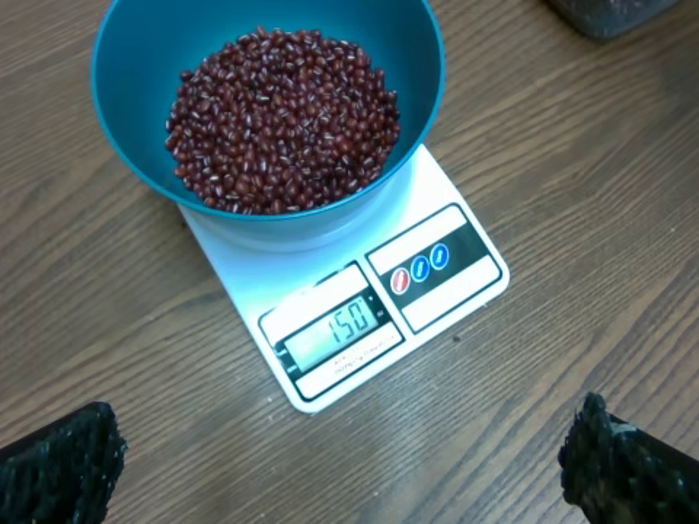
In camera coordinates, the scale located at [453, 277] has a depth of 28.5 cm.
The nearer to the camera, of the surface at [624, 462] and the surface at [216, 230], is the surface at [624, 462].
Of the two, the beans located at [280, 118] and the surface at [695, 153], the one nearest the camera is the beans located at [280, 118].
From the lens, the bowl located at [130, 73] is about 24.4 cm away.
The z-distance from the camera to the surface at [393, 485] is 26.6 cm.
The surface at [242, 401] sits 27.7 cm from the camera.
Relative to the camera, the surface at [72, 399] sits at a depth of 27.5 cm.
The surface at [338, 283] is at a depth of 27.9 cm.
